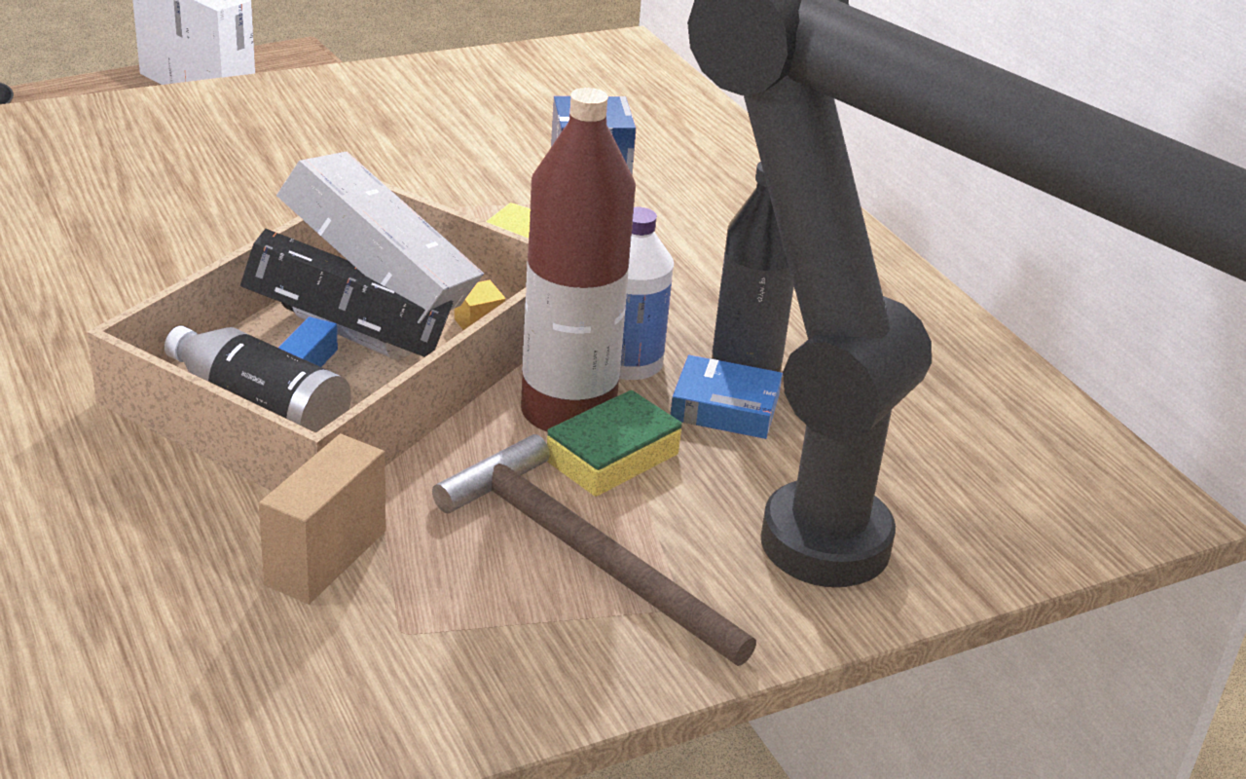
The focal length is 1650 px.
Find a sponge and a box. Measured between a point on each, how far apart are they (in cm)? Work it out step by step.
Sponge: pixel (613, 442), depth ≈ 141.7 cm
Box: pixel (726, 396), depth ≈ 150.2 cm
Offset across the image ≈ 11.0 cm
Depth offset = 150.2 - 141.7 = 8.5 cm
Straight-line distance = √(offset across the image² + depth offset²) = √(11.0² + 8.5²) = 13.9 cm
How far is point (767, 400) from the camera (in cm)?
150.1
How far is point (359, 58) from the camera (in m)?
4.27
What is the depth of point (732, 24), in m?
1.15
